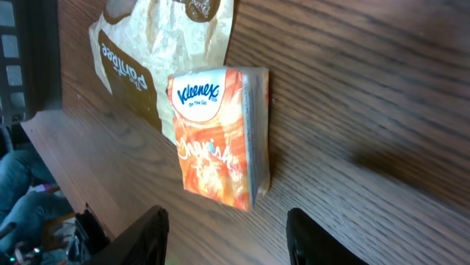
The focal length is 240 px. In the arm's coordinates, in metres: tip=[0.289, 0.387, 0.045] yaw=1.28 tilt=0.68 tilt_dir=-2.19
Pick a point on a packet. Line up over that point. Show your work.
Packet: at (217, 96)
Where the gripper would land: (290, 176)
Error right in the picture ≈ -0.025 m
Error up in the picture ≈ 0.046 m
Picture right, in the arm's axes = (cos(yaw), sin(yaw)) = (cos(1.28), sin(1.28)) = (0.287, 0.958)
Picture up, in the arm's axes = (-sin(yaw), cos(yaw)) = (-0.958, 0.287)
Move = error right * picture right + error up * picture up = -0.025 * (0.287, 0.958) + 0.046 * (-0.958, 0.287) = (-0.051, -0.011) m
Goal = tip + move = (0.289, 0.387) + (-0.051, -0.011) = (0.238, 0.376) m
Length of the move = sqrt((-0.051)^2 + (-0.011)^2) = 0.052 m
Lined up before the move (within 0.02 m)? 0.052 >= 0.02, so no
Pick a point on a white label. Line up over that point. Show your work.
White label: at (198, 90)
Where the gripper would land: (290, 176)
Error right in the picture ≈ -0.036 m
Error up in the picture ≈ 0.048 m
Picture right, in the arm's axes = (cos(yaw), sin(yaw)) = (cos(1.28), sin(1.28)) = (0.287, 0.958)
Picture up, in the arm's axes = (-sin(yaw), cos(yaw)) = (-0.958, 0.287)
Move = error right * picture right + error up * picture up = -0.036 * (0.287, 0.958) + 0.048 * (-0.958, 0.287) = (-0.056, -0.021) m
Goal = tip + move = (0.289, 0.387) + (-0.056, -0.021) = (0.233, 0.366) m
Length of the move = sqrt((-0.056)^2 + (-0.021)^2) = 0.060 m
Lined up before the move (within 0.02 m)? 0.060 >= 0.02, so no
